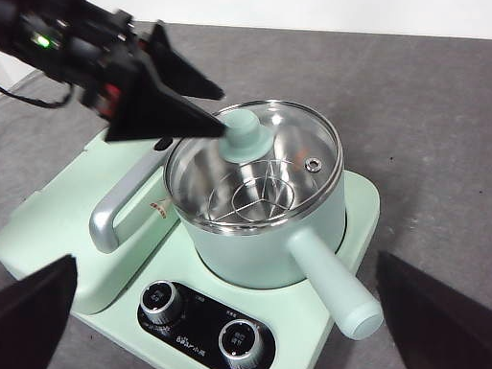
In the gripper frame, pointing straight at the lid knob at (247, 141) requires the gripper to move down.
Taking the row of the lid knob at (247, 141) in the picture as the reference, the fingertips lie below it.
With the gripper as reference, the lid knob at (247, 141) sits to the right.
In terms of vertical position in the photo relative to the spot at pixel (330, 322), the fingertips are further up.
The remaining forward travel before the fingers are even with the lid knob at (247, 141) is 23.5 centimeters.
